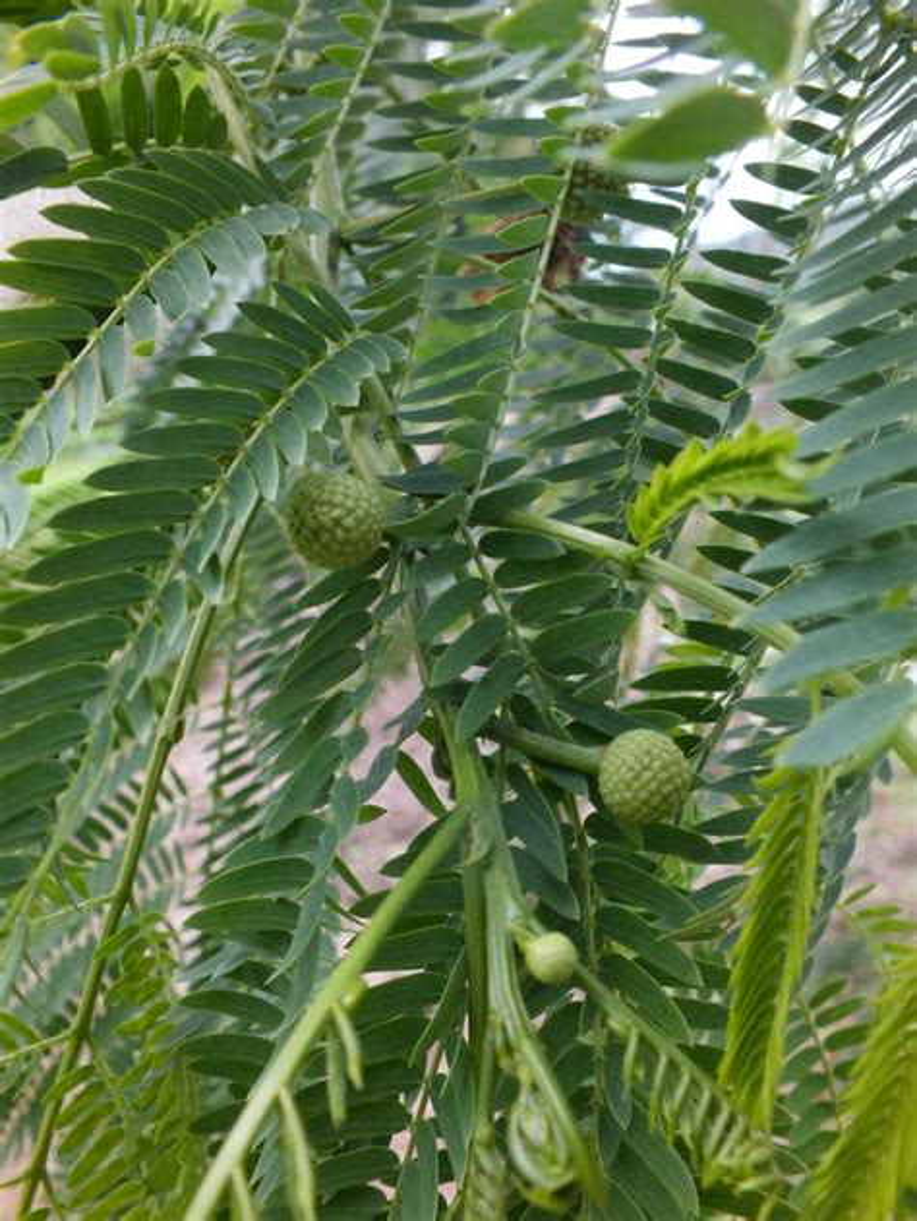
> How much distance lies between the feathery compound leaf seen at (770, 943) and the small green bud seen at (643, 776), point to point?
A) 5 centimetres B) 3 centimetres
B
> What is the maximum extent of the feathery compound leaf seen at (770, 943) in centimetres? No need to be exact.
4 centimetres
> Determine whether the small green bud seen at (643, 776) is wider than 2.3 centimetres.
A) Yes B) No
B
